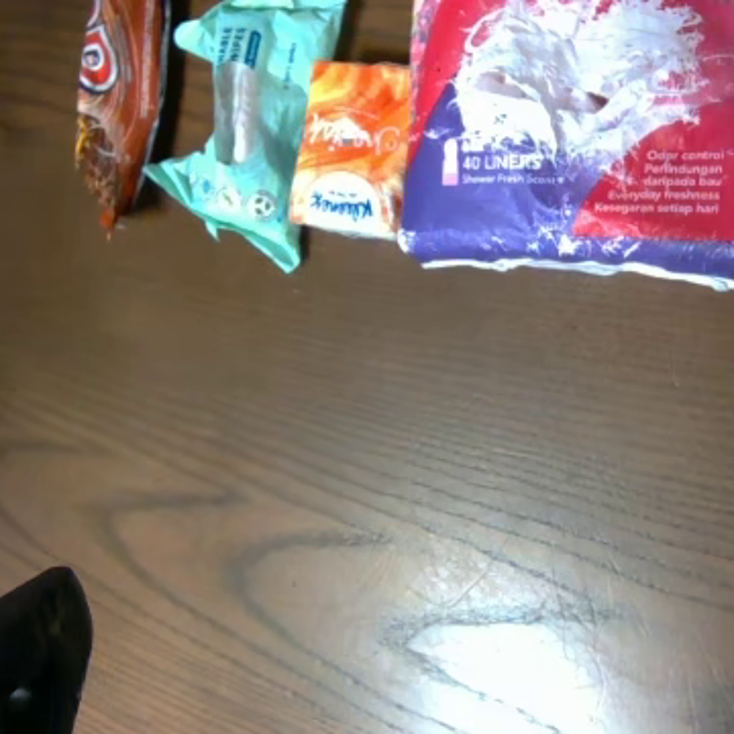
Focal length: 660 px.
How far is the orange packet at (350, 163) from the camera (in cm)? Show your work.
Physical size ≈ 7.2 cm
Opposite edges: (343, 234), (361, 66)
Apparent size = sqrt((361 - 343)^2 + (234 - 66)^2) = 169 px
Depth = focal length * physical size / apparent size = 660 * 7.2 / 169 = 28.1 cm
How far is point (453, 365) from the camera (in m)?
0.300
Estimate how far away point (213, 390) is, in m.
0.351
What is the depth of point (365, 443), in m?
0.318
